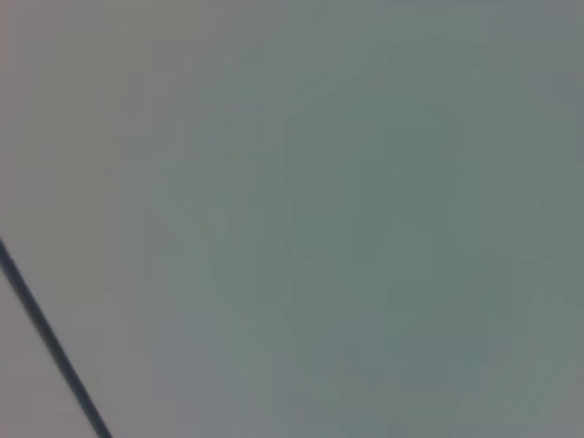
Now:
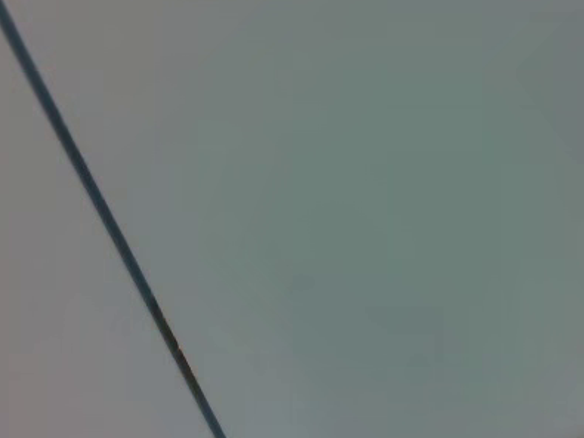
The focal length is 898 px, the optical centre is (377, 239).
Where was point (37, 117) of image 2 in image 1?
[31, 340]
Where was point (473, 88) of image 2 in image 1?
[468, 283]
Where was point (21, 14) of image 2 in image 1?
[15, 245]
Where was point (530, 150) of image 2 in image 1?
[526, 338]
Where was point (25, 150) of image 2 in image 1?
[18, 372]
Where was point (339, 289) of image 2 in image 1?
out of view
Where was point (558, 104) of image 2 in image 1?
[552, 293]
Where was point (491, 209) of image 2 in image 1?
[490, 396]
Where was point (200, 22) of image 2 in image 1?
[194, 241]
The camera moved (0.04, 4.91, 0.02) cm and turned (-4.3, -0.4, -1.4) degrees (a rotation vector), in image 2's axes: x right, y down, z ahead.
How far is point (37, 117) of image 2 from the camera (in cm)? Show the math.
Same point in image 1: (31, 340)
Lens distortion: small
With the camera's turn undone = (31, 340) rotated by (4.3, 0.4, 1.4) degrees = (38, 264)
Shift in y = 264 − 117 = 147 px
Pixels from centre = 264 − 239 = 25 px
Depth = (focal length × move down − pixels from centre × move ahead) ÷ shift = (898 × 4.91 − 25 × 0.02) ÷ 147 = (4409.18 − 0.5) ÷ 147 = 4408.68 ÷ 147 = 30.0 cm
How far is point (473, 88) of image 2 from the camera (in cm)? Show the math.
Same point in image 1: (468, 283)
Lens distortion: small
With the camera's turn undone = (468, 283) rotated by (4.3, 0.4, 1.4) degrees = (474, 218)
Shift in y = 218 − 88 = 130 px
Pixels from centre = 218 − 239 = -21 px
Depth = (focal length × move down − pixels from centre × move ahead) ÷ shift = (898 × 4.91 − (-21) × 0.02) ÷ 130 = (4409.18 − (-0.42)) ÷ 130 = 4409.6 ÷ 130 = 33.9 cm
